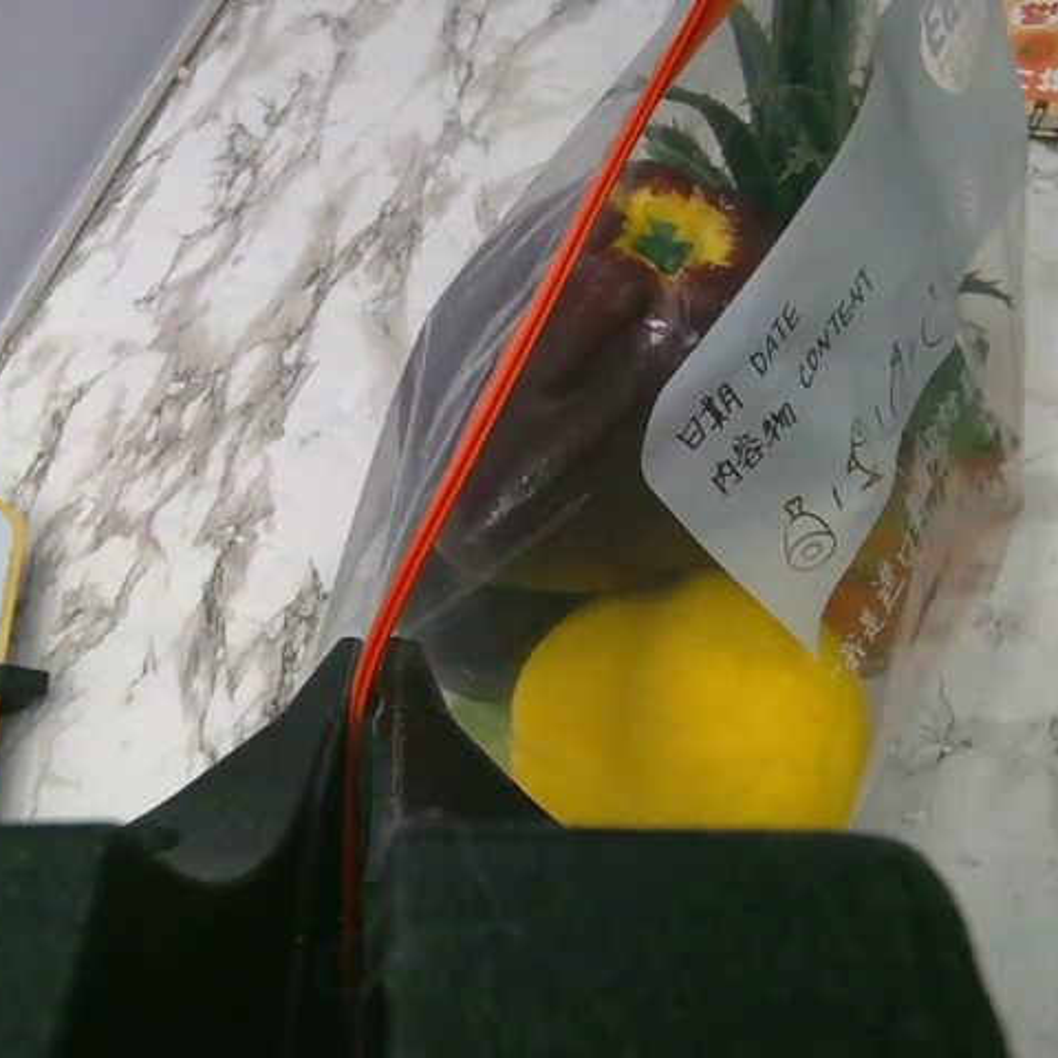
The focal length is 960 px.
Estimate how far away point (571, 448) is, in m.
0.152
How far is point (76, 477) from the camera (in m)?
0.542
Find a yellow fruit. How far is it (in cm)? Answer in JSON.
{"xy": [691, 726], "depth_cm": 17.0}
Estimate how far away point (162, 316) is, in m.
0.576
